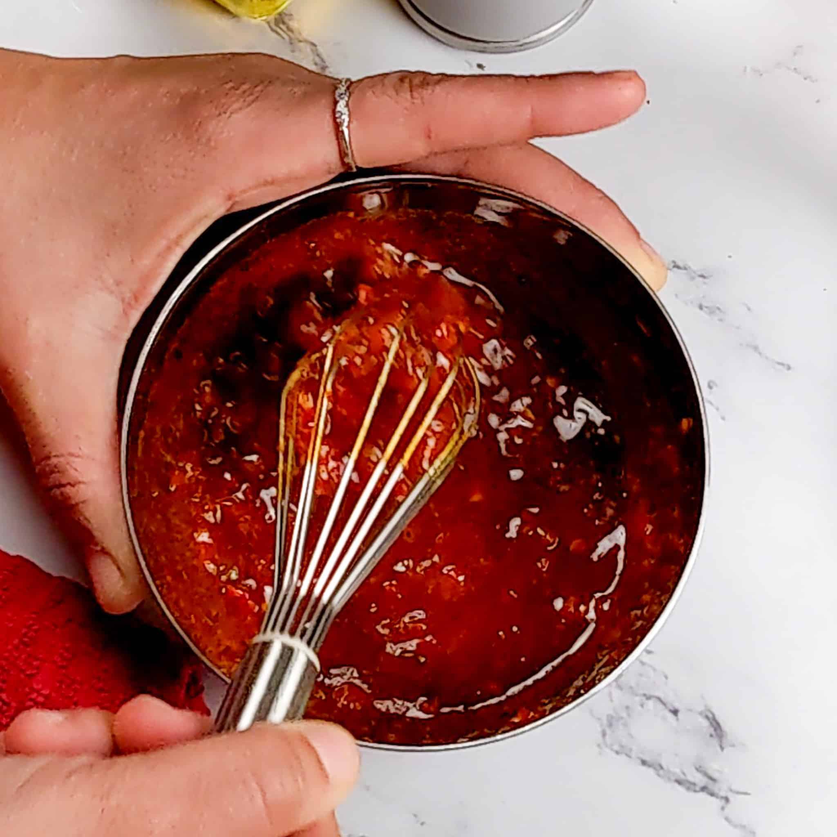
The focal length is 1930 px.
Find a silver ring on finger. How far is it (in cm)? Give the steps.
Position in the image: (344, 123)
Edge pixels: (341, 79), (349, 171)
Size in the image = sqrt((349 - 341)^2 + (171 - 79)^2) = 92 px
Actual size ≈ 2.0 cm
Distance from the camera = focal length * actual size / size in the image = 1930 * 2.0 / 92 = 42.0 cm
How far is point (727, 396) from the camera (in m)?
0.458
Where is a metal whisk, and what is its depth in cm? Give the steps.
Position in the image: (343, 493)
Edge pixels: (246, 727), (413, 325)
Size in the image = sqrt((413 - 246)^2 + (727 - 325)^2) = 435 px
Actual size ≈ 9.4 cm
Distance from the camera = focal length * actual size / size in the image = 1930 * 9.4 / 435 = 41.7 cm
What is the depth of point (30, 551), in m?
0.446
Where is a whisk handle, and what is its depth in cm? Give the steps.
Position in the image: (269, 684)
Edge pixels: (217, 731), (307, 646)
Size in the image = sqrt((307 - 217)^2 + (731 - 646)^2) = 124 px
Actual size ≈ 2.3 cm
Distance from the camera = focal length * actual size / size in the image = 1930 * 2.3 / 124 = 35.8 cm
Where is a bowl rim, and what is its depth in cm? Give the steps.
Position in the image: (399, 182)
Edge pixels: (182, 282), (675, 604)
Size in the image = sqrt((675 - 182)^2 + (604 - 282)^2) = 589 px
Actual size ≈ 12.3 cm
Distance from the camera = focal length * actual size / size in the image = 1930 * 12.3 / 589 = 40.3 cm
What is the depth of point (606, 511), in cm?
42.3
